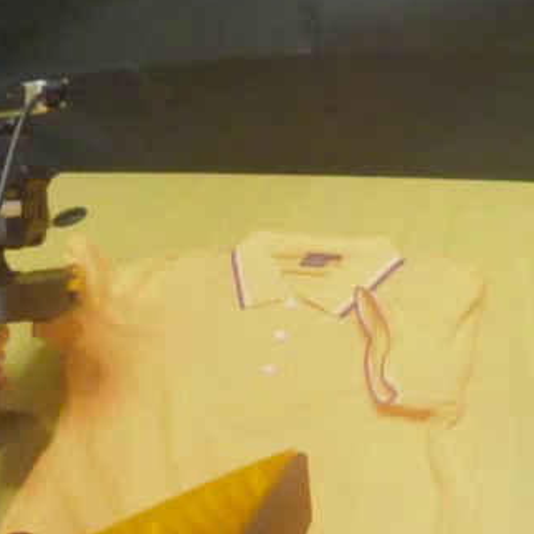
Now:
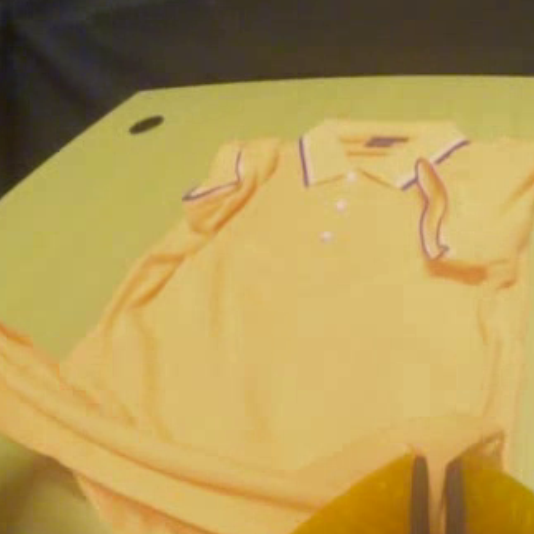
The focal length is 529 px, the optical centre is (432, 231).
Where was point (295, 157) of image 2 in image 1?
[228, 274]
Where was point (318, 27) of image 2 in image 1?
[247, 117]
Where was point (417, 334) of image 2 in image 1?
[372, 477]
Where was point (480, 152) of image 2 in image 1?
[417, 275]
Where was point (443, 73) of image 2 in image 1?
[373, 171]
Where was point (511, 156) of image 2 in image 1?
[449, 280]
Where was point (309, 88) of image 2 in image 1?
[237, 182]
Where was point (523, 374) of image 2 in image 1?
[477, 512]
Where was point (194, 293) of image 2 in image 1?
[141, 427]
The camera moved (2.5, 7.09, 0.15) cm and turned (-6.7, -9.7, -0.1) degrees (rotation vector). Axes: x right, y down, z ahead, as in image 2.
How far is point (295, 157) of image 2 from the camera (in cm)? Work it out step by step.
In image 1: (228, 274)
Lens distortion: too large to triangulate
Depth by eye ≈ 53.2 cm
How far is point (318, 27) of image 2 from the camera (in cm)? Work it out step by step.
In image 1: (247, 117)
Lens distortion: too large to triangulate
Depth by eye ≈ 69.7 cm
